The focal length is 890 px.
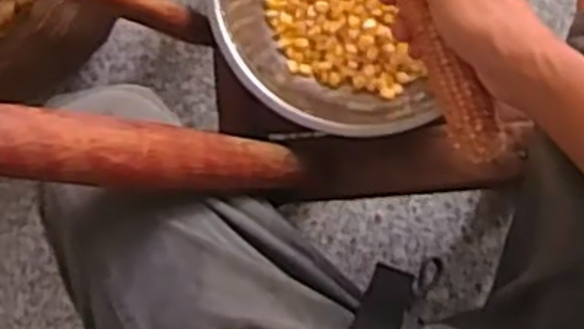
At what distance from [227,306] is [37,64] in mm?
347

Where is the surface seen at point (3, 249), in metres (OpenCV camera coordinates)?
(-0.333, 0.098, 1.053)

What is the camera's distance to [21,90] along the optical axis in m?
0.802

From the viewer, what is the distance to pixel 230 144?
22.83 inches

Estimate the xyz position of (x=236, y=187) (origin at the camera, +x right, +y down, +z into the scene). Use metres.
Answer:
(-0.036, 0.015, 0.592)

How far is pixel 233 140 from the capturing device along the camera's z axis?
584 mm

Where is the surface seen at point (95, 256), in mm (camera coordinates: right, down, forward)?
(-123, 58, 571)

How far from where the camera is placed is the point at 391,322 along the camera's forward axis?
60.7 cm

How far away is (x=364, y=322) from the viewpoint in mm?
609

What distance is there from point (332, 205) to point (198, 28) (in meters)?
0.368

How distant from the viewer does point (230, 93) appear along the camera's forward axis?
2.347 feet

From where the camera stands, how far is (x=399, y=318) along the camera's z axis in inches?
24.10

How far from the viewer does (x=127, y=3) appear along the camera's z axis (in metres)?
0.598

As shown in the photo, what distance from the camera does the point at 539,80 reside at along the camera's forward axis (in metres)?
0.494
